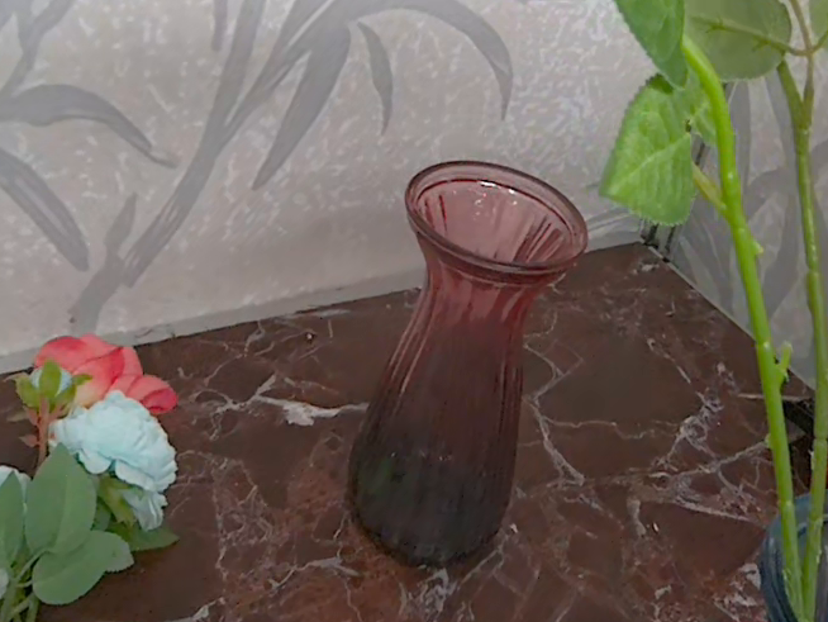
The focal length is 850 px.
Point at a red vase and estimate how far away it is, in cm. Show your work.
Pixel: (426, 493)
Edges: (423, 565), (506, 168)
Span in pixels = √((506 − 423)² + (565 − 168)²) = 406 px
True span ≈ 22.6 cm
Distance = focal length × true span ÷ span in pixels = 850 × 22.6 ÷ 406 = 47.3 cm
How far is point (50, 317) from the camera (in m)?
0.629
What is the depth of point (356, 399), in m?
0.630
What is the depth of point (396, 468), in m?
0.495
